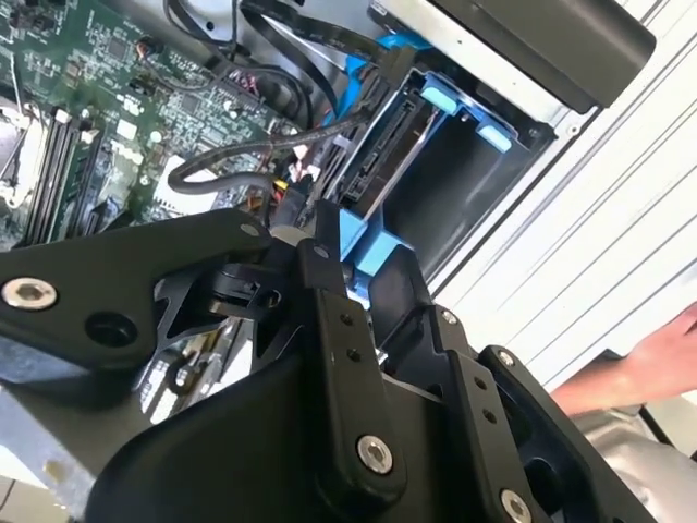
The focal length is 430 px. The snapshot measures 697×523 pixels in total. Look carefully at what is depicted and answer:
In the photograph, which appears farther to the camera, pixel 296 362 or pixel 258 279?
pixel 258 279

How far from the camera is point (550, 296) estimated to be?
16.28 inches

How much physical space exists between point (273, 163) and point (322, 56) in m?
0.116

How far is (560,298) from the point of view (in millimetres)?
414

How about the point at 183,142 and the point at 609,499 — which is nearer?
the point at 609,499

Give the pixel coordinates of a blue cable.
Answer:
(349, 98)

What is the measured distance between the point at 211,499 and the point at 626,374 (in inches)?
24.82

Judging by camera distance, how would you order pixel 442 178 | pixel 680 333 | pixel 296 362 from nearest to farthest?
pixel 296 362 → pixel 442 178 → pixel 680 333

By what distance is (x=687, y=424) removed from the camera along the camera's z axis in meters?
0.832

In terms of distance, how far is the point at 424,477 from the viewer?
0.243 feet

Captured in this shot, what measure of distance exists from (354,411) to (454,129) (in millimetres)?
268

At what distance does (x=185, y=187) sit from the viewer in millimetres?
186

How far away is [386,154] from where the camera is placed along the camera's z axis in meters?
0.207

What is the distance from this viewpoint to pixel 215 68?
32.3 centimetres

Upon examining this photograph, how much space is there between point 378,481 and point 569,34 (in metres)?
0.175

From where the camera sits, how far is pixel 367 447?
0.214ft

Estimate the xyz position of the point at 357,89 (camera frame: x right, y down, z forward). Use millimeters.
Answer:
(6, -92, 233)

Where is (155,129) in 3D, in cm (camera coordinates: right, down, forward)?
(-15.2, -10.3, 34.0)
